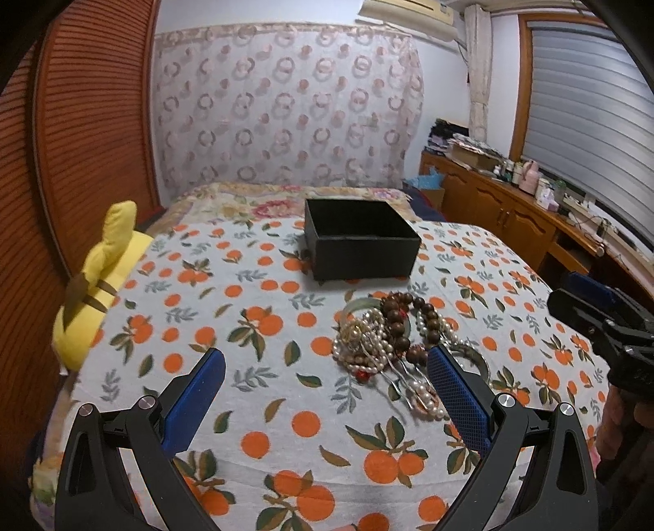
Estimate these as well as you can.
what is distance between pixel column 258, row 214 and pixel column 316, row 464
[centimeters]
Somewhere around 111 centimeters.
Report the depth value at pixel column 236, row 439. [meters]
About 0.14 meters.
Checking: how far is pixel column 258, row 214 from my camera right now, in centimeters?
The camera is 112 centimeters from pixel column 258, row 214.
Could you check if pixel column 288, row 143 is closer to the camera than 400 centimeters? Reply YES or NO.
YES
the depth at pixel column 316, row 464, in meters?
Around 0.14 meters.
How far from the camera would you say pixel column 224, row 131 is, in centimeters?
Looks like 167 centimeters.
